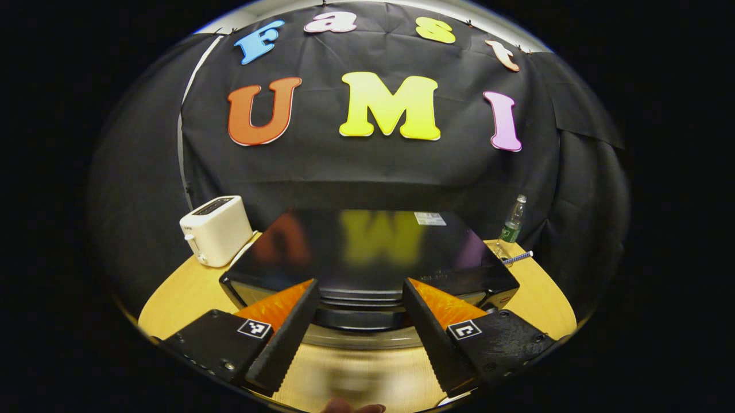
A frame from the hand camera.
> Which one is deeper in the image, the point at column 230, row 207 or the point at column 445, row 108? Use a full sentence.
Of the point at column 445, row 108 and the point at column 230, row 207, the one sitting further away is the point at column 445, row 108.
> Let me know the depth of the point at column 449, row 279. (Unit: mm) Use a full sentence.
The point at column 449, row 279 is at a depth of 136 millimeters.
> At what distance from the camera does the point at column 229, row 170 appear? (Unit: mm) Use a full sentence.
Relative to the camera, the point at column 229, row 170 sits at a depth of 513 millimeters.
> How long would a straight line from the point at column 229, row 170 to the point at column 405, row 167 be? (Unit: mm) Use a full sentence.
distance from the point at column 229, row 170 to the point at column 405, row 167 is roughly 619 millimeters
> How much distance separates the camera from the point at column 475, row 112? (Unit: mm) Use a full sentence.
The distance between the lens and the point at column 475, row 112 is 466 millimeters.
> Depth to the point at column 405, row 167, please. (Unit: mm) Use a full sentence.
Measured from the camera, the point at column 405, row 167 is 541 millimeters away.
> The point at column 333, row 119 — depth? (Unit: mm) Use a full sentence.
In this image, the depth of the point at column 333, row 119 is roughly 492 millimeters.
> What's the distance between the point at column 445, row 108 and the point at column 475, row 112? (Unit: mm) Use a full sentence.
A straight line from the point at column 445, row 108 to the point at column 475, row 112 would be 119 millimeters long.
